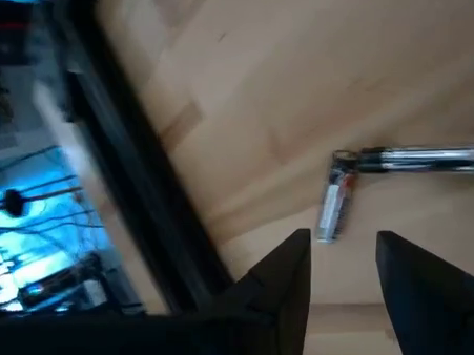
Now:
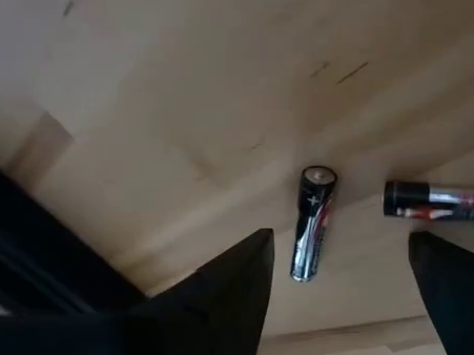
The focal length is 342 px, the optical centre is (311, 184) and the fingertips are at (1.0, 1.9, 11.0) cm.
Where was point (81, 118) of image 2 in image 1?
[212, 105]
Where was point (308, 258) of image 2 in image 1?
[329, 219]
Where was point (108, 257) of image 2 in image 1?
[199, 213]
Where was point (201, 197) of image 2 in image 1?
[267, 169]
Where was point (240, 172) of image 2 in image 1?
[295, 151]
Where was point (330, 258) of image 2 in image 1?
[350, 226]
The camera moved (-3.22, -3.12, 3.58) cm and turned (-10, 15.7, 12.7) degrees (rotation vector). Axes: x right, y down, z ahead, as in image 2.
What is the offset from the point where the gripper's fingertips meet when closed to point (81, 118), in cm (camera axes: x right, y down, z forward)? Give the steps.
In image 1: (212, 105)
Lens distortion: small
Corrected for the turn = (212, 105) rotated by (10, -15.7, -12.7) degrees = (63, 63)
Parallax in y = 63 - 118 = -55 px
Pixels from centre = 63 - 184 = -121 px
Depth = (focal length * move down - pixels from centre * move ahead) / parallax = (342 * (-3.12) - (-121) * 3.58) / (-55) = (-1067.04 - (-433.18)) / (-55) = -633.86 / (-55) = 11.5 cm
Right of the camera = (x - centre x) * depth / focal length = (81 - 311) * 11.5 / 342 = -7.7 cm
Down from the camera = (y - centre y) * depth / focal length = (118 - 184) * 11.5 / 342 = -2.2 cm
From the fingertips = (right, down, depth) - fingertips = (-7.7, -2.2, 11.5) - (1.0, 1.9, 11.0) = (-8.7, -4.1, 0.5) cm
Between the fingers? no
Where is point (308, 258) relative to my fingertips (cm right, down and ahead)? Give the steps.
In image 1: (329, 219)
Lens distortion: small
Corrected for the turn = (329, 219) rotated by (10, -15.7, -12.7) degrees = (235, 165)
Parallax in y = 165 - 258 = -93 px
Pixels from centre = 165 - 184 = -19 px
Depth = (focal length * move down - pixels from centre * move ahead) / parallax = (342 * (-3.12) - (-19) * 3.58) / (-93) = (-1067.04 - (-68.02)) / (-93) = -999.02 / (-93) = 10.7 cm
Right of the camera = (x - centre x) * depth / focal length = (308 - 311) * 10.7 / 342 = -0.1 cm
Down from the camera = (y - centre y) * depth / focal length = (258 - 184) * 10.7 / 342 = 2.3 cm
From the fingertips = (right, down, depth) - fingertips = (-0.1, 2.3, 10.7) - (1.0, 1.9, 11.0) = (-1.1, 0.4, -0.3) cm
Between the fingers? yes
